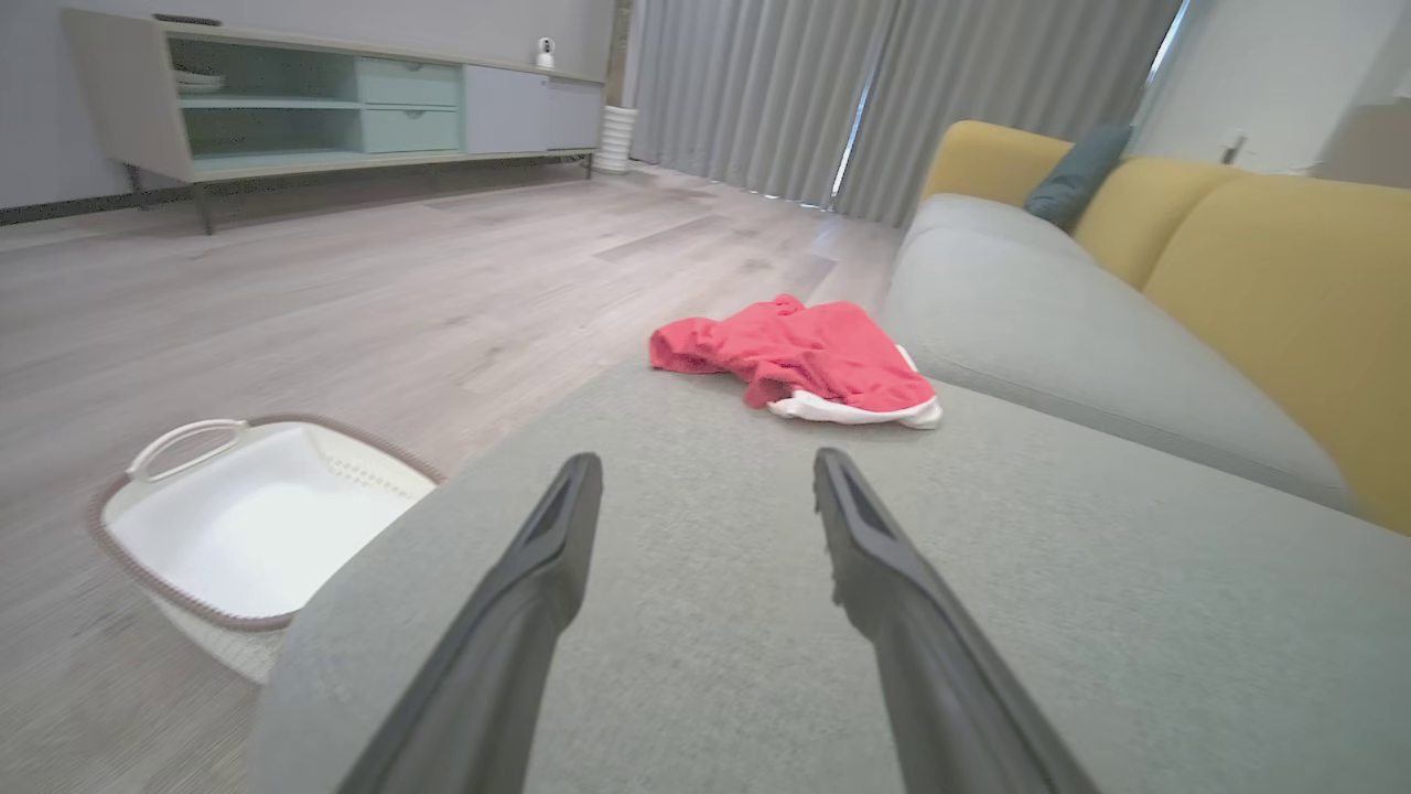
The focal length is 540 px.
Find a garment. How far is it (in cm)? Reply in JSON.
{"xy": [810, 352], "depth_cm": 40.1}
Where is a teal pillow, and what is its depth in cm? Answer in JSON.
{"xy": [1075, 171], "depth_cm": 206.7}
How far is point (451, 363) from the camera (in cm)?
109.4
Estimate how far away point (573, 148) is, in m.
2.789
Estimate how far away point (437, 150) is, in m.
2.034
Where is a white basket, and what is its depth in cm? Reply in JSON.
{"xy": [363, 486], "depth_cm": 62.8}
